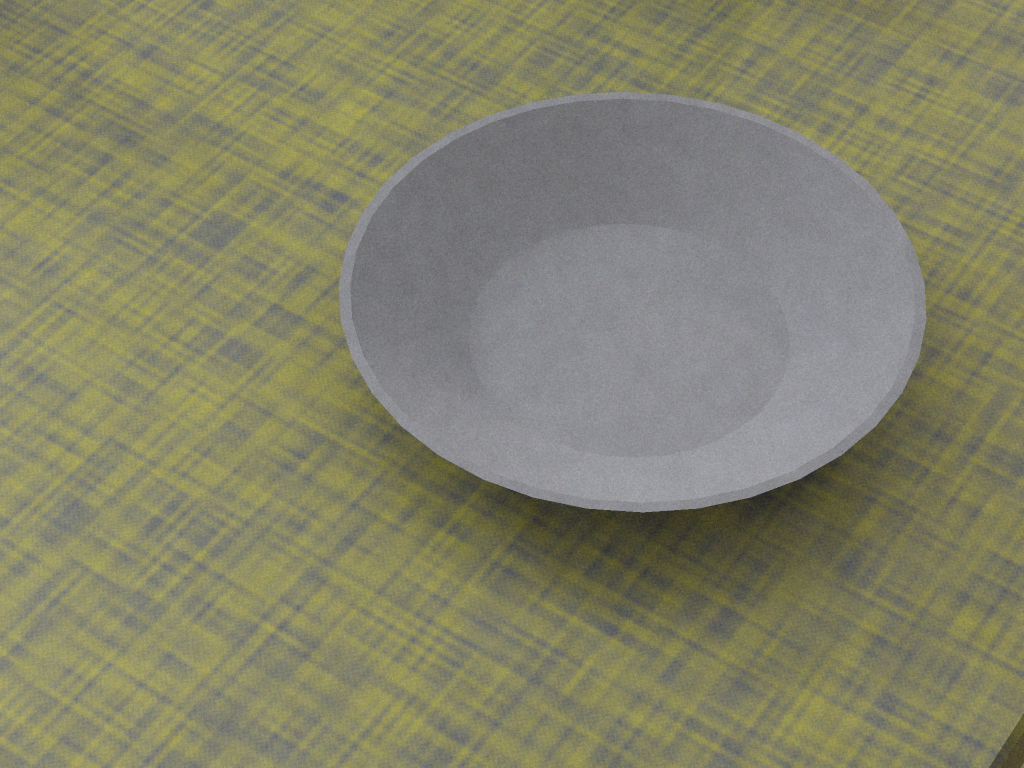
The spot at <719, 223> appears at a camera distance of 63.2 cm.
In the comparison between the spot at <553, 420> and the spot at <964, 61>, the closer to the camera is the spot at <553, 420>.
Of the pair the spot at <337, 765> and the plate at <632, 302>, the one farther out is the plate at <632, 302>.
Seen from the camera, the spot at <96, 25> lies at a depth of 70.2 cm.
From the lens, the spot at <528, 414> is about 58.8 cm away.
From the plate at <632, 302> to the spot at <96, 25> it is 20.5 cm.
